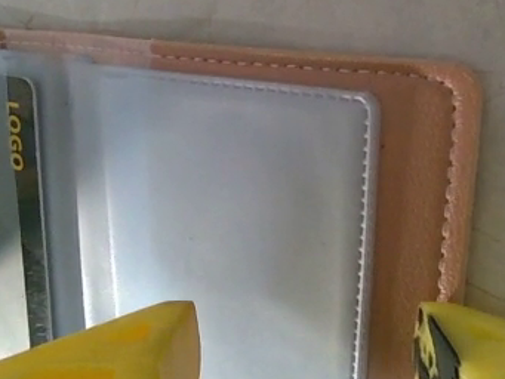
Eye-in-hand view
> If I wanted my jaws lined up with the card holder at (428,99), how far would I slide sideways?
0.019 m right
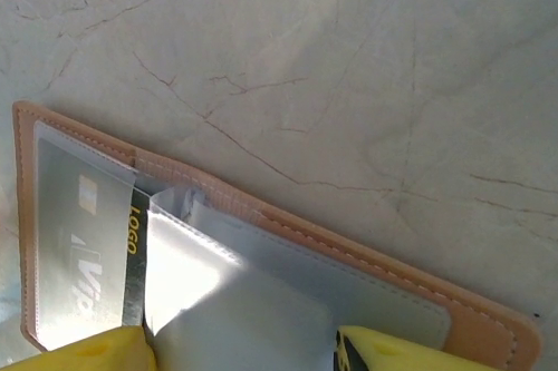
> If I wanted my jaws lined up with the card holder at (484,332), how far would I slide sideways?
0.047 m right
